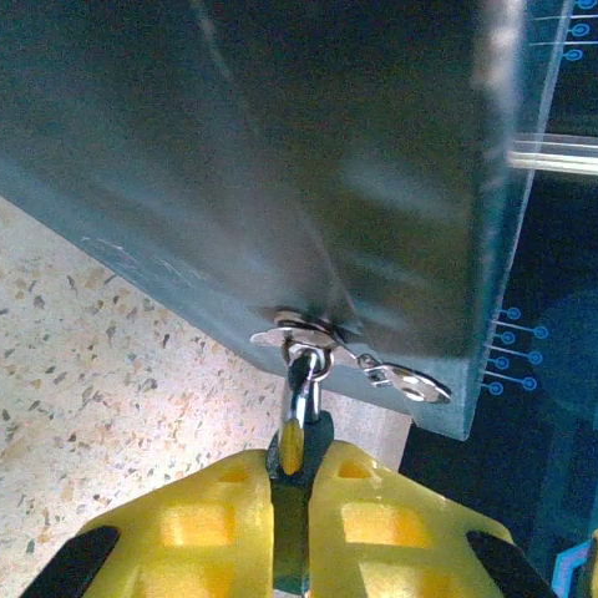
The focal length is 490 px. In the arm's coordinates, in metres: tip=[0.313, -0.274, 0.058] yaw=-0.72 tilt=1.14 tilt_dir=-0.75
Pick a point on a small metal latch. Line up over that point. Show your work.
Small metal latch: pixel (297, 333)
Going straight down, the gripper lands at: (106, 407)
Gap right in the image ≈ 0.014 m
Gap up in the image ≈ 0.024 m
Image right, in the arm's axes = (cos(yaw), sin(yaw)) = (cos(-0.72), sin(-0.72)) = (0.752, -0.659)
Image up, in the arm's axes = (-sin(yaw), cos(yaw)) = (0.659, 0.752)
Move = gap right × image right + gap up × image up = 0.014 × (0.752, -0.659) + 0.024 × (0.659, 0.752) = (0.026, 0.009) m
Target = tip + move = (0.313, -0.274) + (0.026, 0.009) = (0.339, -0.265) m
Distance to move = √(0.026² + 0.009²) = 0.028 m
Lined up before moving (within 0.02 m)? 0.028 ≥ 0.02, so no
